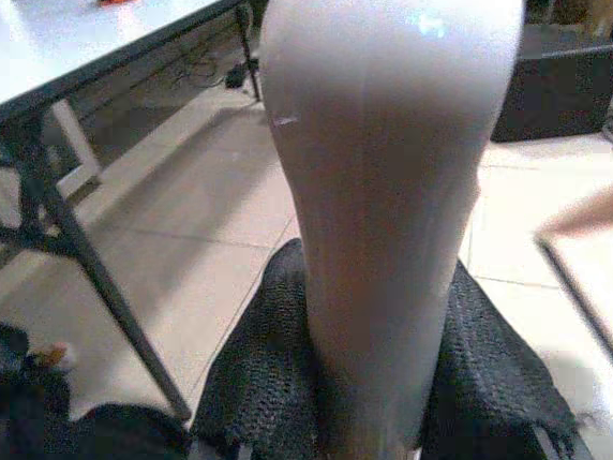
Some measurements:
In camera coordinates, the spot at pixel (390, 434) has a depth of 0.06 meters.
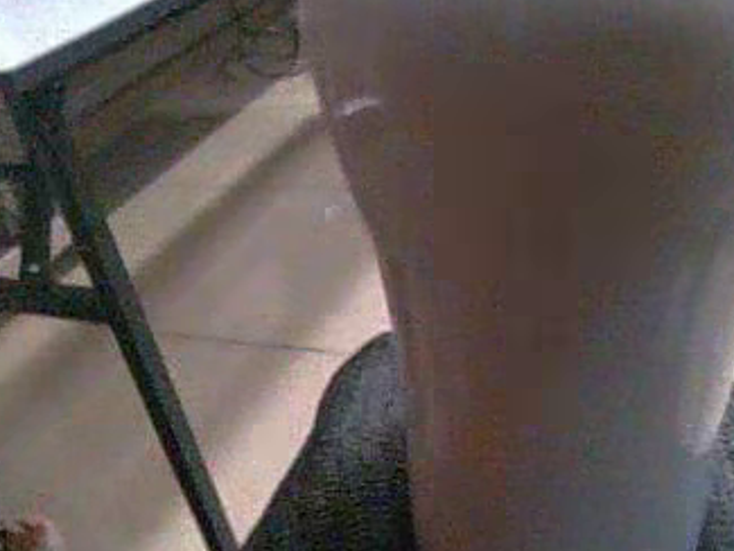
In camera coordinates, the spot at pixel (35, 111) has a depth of 0.65 meters.
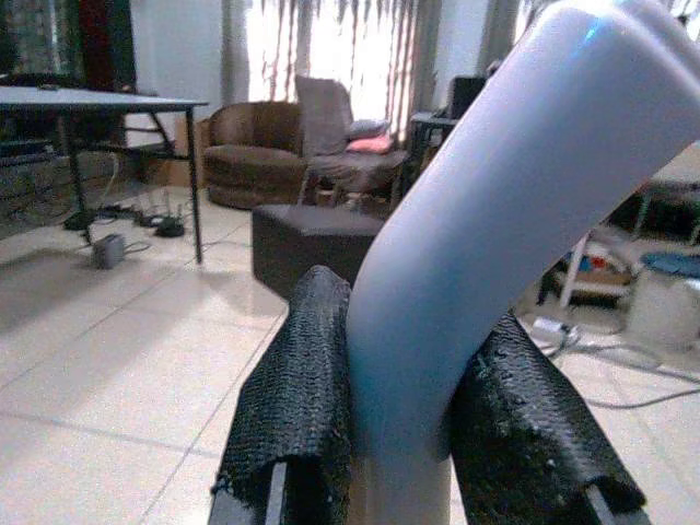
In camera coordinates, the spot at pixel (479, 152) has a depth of 0.06 meters.
